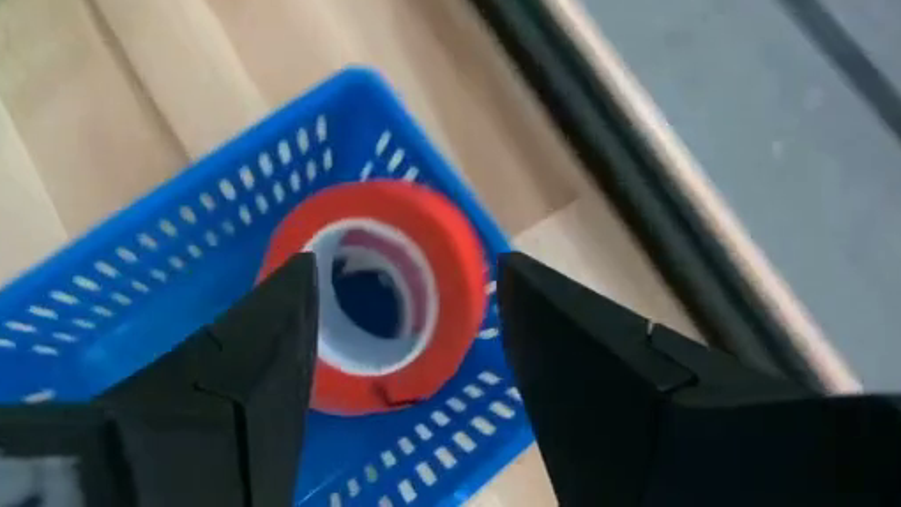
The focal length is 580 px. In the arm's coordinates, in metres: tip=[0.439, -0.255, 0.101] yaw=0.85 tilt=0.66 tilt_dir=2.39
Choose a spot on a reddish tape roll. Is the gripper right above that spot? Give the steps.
Reddish tape roll: pixel (414, 221)
Spot straight below the gripper: (386, 324)
Offset right in the picture ≈ 0.004 m
Offset up in the picture ≈ 0.022 m
Picture right, in the arm's axes = (cos(yaw), sin(yaw)) = (cos(0.85), sin(0.85)) = (0.660, 0.751)
Picture up, in the arm's axes = (-sin(yaw), cos(yaw)) = (-0.751, 0.660)
Move = offset right × picture right + offset up × picture up = 0.004 × (0.660, 0.751) + 0.022 × (-0.751, 0.660) = (-0.014, 0.018) m
Goal = tip + move = (0.439, -0.255) + (-0.014, 0.018) = (0.425, -0.237) m
Length of the move = √((-0.014)² + 0.018²) = 0.023 m
Lined up (within 0.02 m)? 0.023 ≥ 0.02, so no
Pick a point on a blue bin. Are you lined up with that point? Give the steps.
Blue bin: pixel (108, 304)
Spot straight below the gripper: (386, 324)
Offset right in the picture ≈ -0.093 m
Offset up in the picture ≈ 0.004 m
Picture right, in the arm's axes = (cos(yaw), sin(yaw)) = (cos(0.85), sin(0.85)) = (0.660, 0.751)
Picture up, in the arm's axes = (-sin(yaw), cos(yaw)) = (-0.751, 0.660)
Move = offset right × picture right + offset up × picture up = -0.093 × (0.660, 0.751) + 0.004 × (-0.751, 0.660) = (-0.064, -0.067) m
Goal = tip + move = (0.439, -0.255) + (-0.064, -0.067) = (0.375, -0.322) m
Length of the move = √((-0.064)² + (-0.067)²) = 0.093 m
Lined up (within 0.02 m)? 0.093 ≥ 0.02, so no
